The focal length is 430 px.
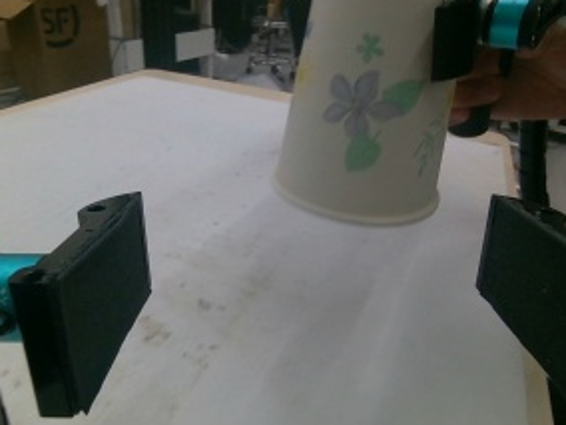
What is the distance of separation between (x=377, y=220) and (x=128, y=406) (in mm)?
130

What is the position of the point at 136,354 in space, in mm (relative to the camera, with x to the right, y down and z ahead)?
(-70, 67, 204)

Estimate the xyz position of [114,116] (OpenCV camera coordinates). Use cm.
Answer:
(-18.9, -10.7, 48.1)

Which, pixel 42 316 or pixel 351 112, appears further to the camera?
pixel 351 112

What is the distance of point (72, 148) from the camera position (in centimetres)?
40.0

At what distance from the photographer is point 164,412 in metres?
0.18

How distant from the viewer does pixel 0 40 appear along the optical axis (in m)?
2.41

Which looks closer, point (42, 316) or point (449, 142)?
point (42, 316)

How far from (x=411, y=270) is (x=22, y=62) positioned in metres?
2.70

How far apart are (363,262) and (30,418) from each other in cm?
19.8

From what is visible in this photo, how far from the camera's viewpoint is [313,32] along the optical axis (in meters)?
0.15

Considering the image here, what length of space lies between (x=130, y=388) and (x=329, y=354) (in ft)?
0.31

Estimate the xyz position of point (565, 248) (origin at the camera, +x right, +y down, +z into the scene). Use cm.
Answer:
(5.0, 0.6, 7.7)

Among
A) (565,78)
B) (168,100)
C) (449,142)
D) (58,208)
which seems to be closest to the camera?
(565,78)

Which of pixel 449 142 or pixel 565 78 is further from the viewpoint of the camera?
pixel 449 142

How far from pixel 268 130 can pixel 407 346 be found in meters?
0.32

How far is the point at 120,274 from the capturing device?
8.5 cm

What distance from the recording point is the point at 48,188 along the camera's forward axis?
33.3 centimetres

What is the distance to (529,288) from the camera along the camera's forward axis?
87 millimetres

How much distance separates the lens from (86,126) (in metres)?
0.45

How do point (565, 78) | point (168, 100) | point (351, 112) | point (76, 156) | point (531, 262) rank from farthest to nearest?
point (168, 100) > point (76, 156) > point (565, 78) > point (351, 112) > point (531, 262)

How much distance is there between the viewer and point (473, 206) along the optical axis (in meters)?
0.37

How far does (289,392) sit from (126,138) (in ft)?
1.07
